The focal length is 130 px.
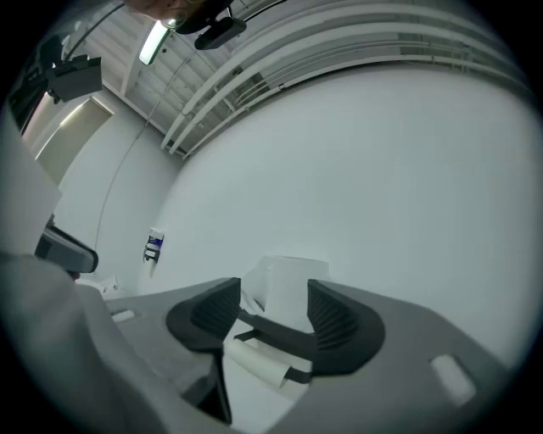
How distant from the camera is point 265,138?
576mm

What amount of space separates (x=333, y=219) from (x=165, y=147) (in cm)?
279.0

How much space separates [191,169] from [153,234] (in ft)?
2.90

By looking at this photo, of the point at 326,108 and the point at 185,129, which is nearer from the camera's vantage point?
the point at 326,108

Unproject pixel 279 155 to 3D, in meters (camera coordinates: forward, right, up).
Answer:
(0.440, 0.028, 0.219)

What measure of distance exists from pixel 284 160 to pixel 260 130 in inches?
17.63

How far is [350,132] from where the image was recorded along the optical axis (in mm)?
311

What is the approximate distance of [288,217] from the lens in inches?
11.81

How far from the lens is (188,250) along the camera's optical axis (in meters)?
0.49

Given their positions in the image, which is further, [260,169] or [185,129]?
[185,129]

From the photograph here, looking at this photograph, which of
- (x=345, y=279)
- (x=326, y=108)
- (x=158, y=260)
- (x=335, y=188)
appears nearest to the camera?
(x=345, y=279)

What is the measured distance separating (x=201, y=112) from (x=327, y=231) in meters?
1.89

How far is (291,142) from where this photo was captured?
0.44 m

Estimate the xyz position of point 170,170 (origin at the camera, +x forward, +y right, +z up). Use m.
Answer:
(1.807, -1.759, 0.779)

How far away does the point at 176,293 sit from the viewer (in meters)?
0.06

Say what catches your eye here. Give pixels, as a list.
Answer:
- thin roll [254,361]
- holder [269,327]

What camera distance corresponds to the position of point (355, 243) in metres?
0.20

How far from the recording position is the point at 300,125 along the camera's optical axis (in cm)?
46.9
